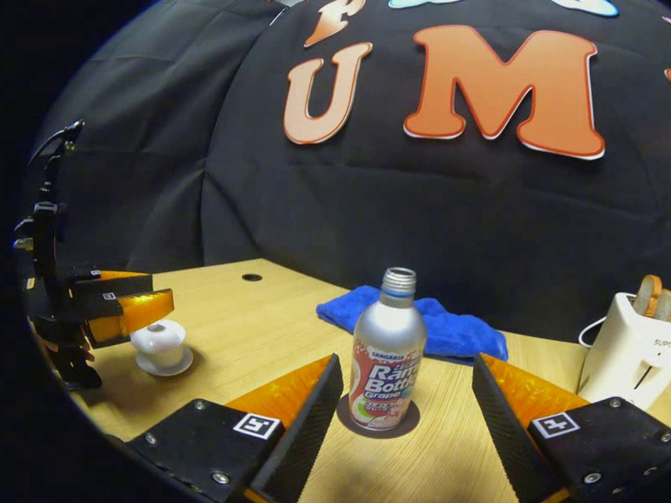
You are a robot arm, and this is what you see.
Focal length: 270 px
- How far off is the spot at pixel column 343, row 54 from whoever took this picture? [cm] Just the number.
= 51.6
- Does the spot at pixel column 579, row 161 fall at a range of less than 60 cm from the camera? Write 1 for yes and 0 for no.
= 1
- Would you say the spot at pixel column 338, row 444 lies more than 50 cm from where the camera is? Write 1 for yes and 0 for no.
= 0
- I'd like the distance from the camera to the spot at pixel column 585, row 148. [cm] Just the number.
= 27.0
- Taking 80 cm as the threshold, is the spot at pixel column 490, row 106 beyond it from the camera? Write 1 for yes and 0 for no.
= 0
- Give me the depth of the spot at pixel column 613, row 283. [cm] Just the number.
= 29.2
- Could you estimate how far the spot at pixel column 438, row 331 is from the camera? [cm] Just the number.
= 41.8
